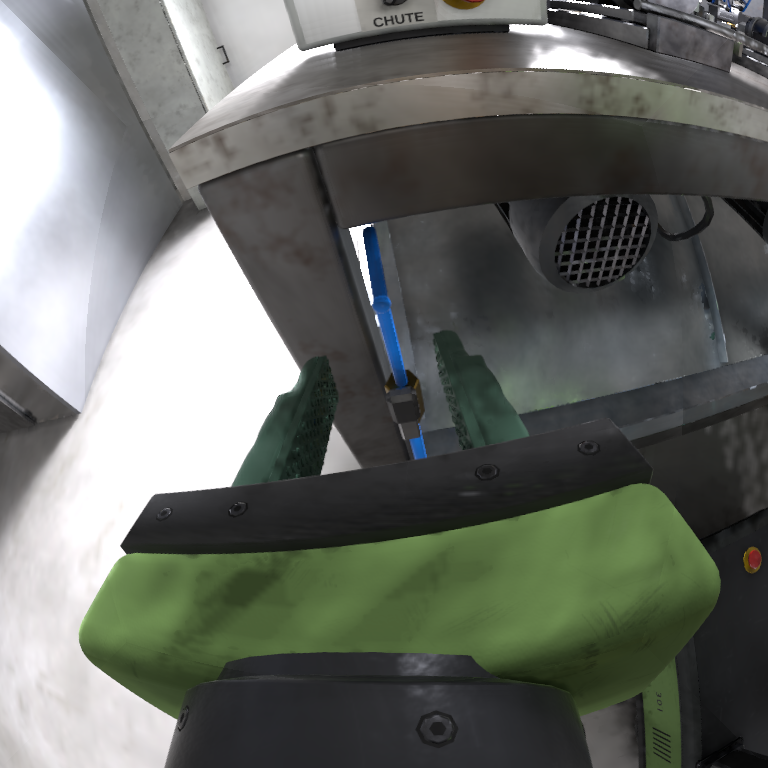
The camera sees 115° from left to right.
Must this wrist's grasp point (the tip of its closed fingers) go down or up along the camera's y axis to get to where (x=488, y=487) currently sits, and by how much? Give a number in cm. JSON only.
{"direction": "down", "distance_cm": 2.7}

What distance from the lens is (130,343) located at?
1427 millimetres

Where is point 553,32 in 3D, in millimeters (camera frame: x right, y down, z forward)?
(208, -432, 293)

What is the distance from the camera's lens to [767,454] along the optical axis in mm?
687

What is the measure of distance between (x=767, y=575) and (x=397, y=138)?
84.1 cm

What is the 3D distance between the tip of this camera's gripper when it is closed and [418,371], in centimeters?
54.1

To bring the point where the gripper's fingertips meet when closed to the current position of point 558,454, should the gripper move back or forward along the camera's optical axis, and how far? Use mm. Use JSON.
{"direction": "back", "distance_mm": 119}

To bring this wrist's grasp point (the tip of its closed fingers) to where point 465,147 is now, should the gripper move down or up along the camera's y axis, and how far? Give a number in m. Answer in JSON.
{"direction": "up", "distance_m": 0.137}

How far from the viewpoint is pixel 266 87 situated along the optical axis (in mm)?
222

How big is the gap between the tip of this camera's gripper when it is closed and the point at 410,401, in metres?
0.09

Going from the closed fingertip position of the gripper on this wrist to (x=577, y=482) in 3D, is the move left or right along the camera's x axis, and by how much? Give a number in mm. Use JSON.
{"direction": "right", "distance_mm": 33}

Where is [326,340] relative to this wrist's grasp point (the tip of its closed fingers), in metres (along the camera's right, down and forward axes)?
(-0.051, -0.030, 0.148)

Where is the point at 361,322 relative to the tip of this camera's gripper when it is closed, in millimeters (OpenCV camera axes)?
(-19, -44, 136)

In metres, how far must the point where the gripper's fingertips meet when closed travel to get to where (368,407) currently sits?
0.25

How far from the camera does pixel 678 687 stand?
13.15 inches

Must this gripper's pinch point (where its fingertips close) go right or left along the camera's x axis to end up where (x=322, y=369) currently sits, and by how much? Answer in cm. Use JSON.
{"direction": "left", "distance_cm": 2.8}

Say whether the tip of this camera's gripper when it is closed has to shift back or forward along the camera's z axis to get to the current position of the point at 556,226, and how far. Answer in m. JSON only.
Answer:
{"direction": "forward", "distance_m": 0.153}

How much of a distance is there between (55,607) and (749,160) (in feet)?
6.04

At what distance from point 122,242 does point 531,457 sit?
222.3cm

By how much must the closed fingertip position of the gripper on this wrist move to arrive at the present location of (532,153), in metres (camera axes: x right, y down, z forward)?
(0.096, -0.140, 0.017)
